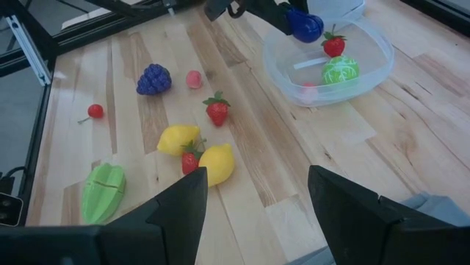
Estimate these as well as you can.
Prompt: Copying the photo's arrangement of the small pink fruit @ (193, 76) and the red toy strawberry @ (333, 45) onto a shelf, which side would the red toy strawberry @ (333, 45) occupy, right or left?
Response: Right

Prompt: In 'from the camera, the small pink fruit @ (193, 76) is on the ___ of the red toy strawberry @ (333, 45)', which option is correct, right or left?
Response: Left

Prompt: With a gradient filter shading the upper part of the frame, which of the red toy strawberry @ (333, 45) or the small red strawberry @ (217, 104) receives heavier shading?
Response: The red toy strawberry

